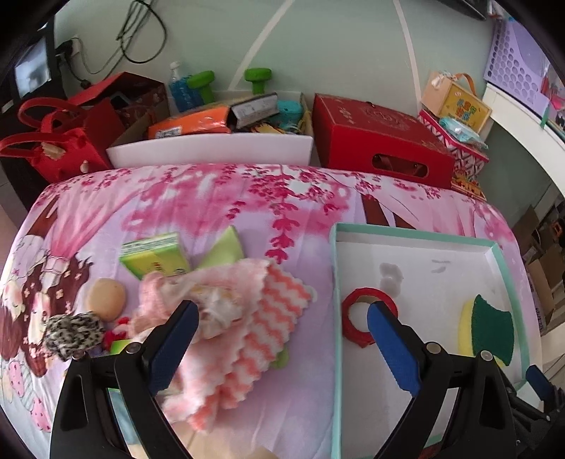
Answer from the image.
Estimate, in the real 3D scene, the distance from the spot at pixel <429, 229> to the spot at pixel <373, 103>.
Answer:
approx. 47.1 centimeters
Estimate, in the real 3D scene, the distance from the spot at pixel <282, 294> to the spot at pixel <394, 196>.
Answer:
approx. 23.8 centimeters
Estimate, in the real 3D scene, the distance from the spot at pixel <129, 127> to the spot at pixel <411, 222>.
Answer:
approx. 60.0 centimeters
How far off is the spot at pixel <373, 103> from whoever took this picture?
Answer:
approx. 51.0 centimeters
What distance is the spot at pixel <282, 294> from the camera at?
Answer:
approx. 19.6 centimeters
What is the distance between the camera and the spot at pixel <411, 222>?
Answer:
approx. 27.0 centimeters
